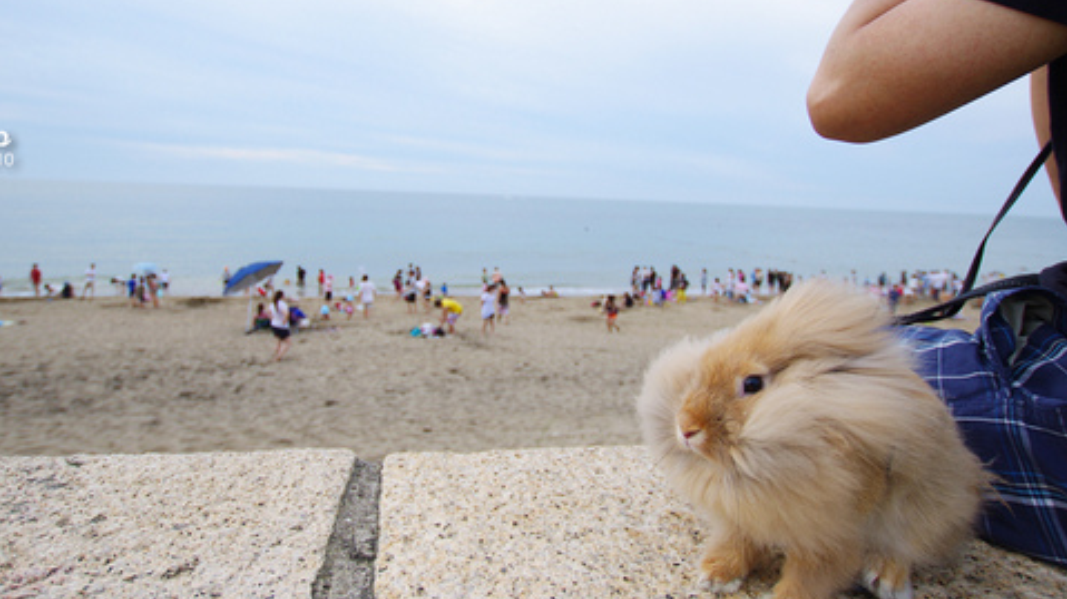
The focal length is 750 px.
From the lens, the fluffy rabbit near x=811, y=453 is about 439 mm away.
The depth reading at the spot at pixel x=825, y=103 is 457 mm.
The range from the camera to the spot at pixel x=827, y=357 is 478 mm.
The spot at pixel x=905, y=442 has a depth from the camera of 446 mm.
